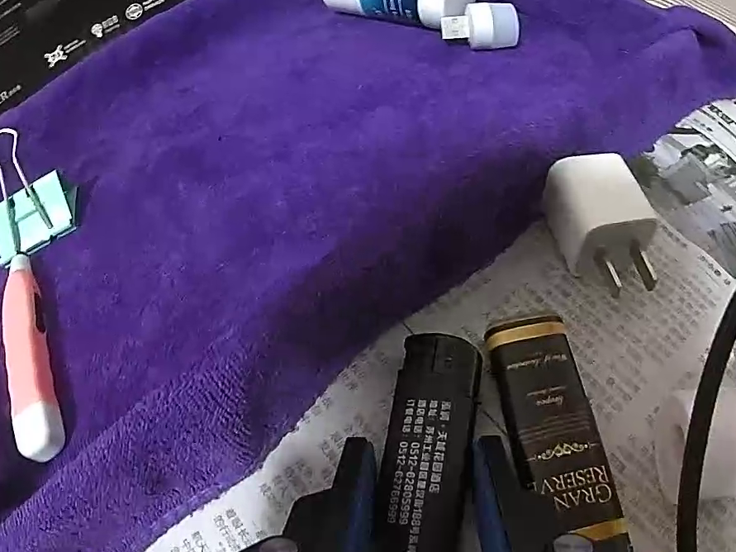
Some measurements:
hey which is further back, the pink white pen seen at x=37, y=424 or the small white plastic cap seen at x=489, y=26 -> small white plastic cap
